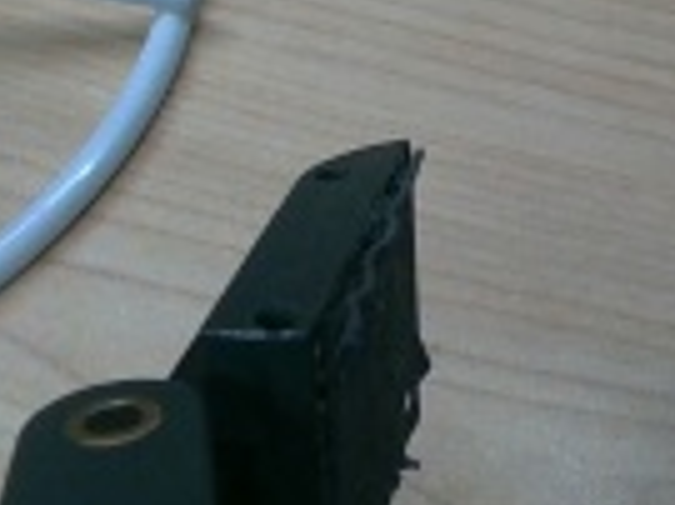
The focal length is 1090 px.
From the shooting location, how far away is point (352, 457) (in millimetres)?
81

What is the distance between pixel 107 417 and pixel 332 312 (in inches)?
0.61

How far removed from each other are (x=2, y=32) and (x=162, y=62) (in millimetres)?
29

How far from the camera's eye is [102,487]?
6.6 centimetres

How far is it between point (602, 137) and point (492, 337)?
0.113ft

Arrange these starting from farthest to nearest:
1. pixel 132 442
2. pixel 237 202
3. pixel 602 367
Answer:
pixel 237 202 > pixel 602 367 > pixel 132 442

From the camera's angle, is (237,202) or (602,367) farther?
(237,202)

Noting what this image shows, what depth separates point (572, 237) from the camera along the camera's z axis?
0.147 metres

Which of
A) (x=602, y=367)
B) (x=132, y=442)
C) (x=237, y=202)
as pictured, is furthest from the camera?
(x=237, y=202)

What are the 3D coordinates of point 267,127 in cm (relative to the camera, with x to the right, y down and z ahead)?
(-1.0, -1.8, 16.4)

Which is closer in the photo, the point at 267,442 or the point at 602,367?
the point at 267,442

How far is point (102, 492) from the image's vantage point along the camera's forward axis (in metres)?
0.066

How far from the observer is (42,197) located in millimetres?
160

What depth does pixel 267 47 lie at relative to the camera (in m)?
0.170

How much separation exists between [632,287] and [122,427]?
0.087m

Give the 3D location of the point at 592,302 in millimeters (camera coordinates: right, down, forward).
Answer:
(34, 7, 142)

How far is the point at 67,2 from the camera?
0.181m

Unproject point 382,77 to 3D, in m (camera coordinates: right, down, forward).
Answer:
(0.007, -0.026, 0.165)

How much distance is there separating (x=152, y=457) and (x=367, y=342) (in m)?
0.022

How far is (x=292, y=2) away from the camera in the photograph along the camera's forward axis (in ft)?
0.570

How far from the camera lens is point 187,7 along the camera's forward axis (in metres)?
0.171

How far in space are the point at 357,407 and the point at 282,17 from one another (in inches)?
4.06
